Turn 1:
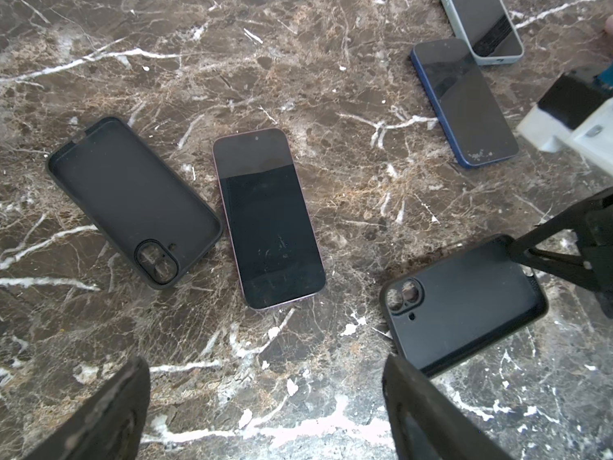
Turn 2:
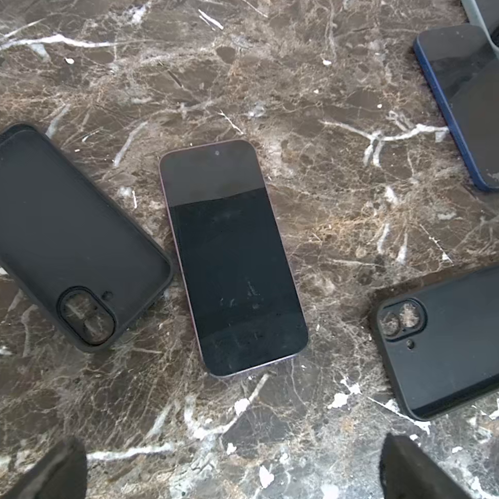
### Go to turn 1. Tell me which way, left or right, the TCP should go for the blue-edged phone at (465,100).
right

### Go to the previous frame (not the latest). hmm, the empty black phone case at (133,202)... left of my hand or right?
left

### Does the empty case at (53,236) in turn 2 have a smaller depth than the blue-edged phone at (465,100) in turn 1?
yes

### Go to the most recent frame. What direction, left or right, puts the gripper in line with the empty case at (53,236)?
left

